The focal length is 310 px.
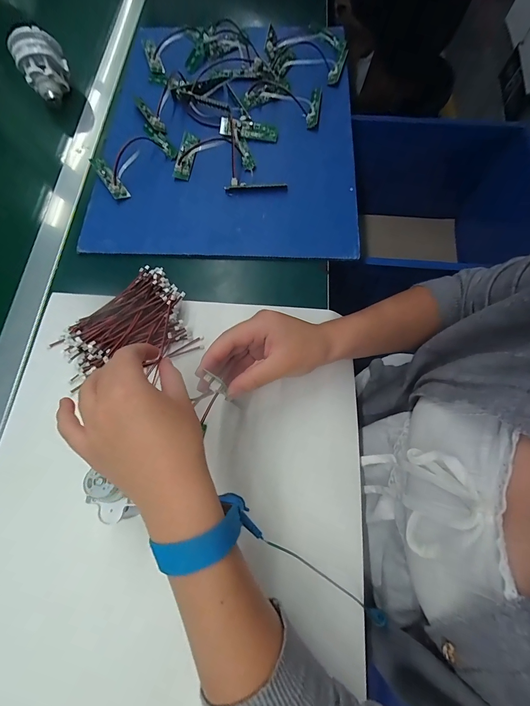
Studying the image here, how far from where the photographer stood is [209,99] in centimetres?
44.5

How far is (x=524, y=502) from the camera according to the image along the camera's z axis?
0.182m

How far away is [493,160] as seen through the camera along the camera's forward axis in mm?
774

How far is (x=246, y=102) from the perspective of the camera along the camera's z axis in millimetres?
455

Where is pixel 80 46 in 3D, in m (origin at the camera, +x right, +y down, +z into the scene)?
(-0.548, -0.910, 0.914)

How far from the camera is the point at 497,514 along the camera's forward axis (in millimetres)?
192

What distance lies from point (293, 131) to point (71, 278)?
0.369 meters

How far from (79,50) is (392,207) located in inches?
41.28

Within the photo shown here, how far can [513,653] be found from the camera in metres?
0.163

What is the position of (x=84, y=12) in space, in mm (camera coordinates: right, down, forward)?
(-493, -927, 838)

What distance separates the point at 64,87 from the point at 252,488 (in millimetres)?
648

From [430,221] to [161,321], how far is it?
964mm

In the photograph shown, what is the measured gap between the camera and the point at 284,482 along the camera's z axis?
1.040 feet

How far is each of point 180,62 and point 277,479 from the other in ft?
2.078

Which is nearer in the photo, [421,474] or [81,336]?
[421,474]

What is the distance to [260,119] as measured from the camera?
0.453 metres

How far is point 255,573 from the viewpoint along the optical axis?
0.300m

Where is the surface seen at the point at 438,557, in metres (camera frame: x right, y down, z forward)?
(0.123, 0.145, 0.218)

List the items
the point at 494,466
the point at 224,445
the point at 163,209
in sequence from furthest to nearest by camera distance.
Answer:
the point at 163,209, the point at 224,445, the point at 494,466

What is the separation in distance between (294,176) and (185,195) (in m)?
0.153

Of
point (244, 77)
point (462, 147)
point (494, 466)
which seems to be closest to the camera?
point (494, 466)

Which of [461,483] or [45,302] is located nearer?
[461,483]

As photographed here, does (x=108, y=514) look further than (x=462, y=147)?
No
